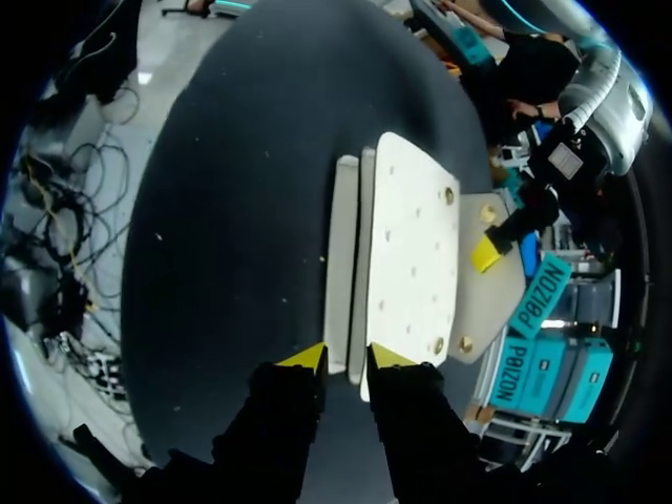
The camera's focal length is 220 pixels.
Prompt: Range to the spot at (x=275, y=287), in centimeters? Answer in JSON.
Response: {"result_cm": 15.9}

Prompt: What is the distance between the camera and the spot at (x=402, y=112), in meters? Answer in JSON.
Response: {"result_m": 0.262}

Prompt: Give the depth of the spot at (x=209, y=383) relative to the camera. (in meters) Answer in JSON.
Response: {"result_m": 0.122}

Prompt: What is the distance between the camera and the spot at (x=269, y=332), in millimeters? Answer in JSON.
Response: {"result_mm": 155}

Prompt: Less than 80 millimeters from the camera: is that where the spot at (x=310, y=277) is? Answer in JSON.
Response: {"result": false}

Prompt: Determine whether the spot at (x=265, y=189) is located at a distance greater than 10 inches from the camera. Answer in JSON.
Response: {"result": false}

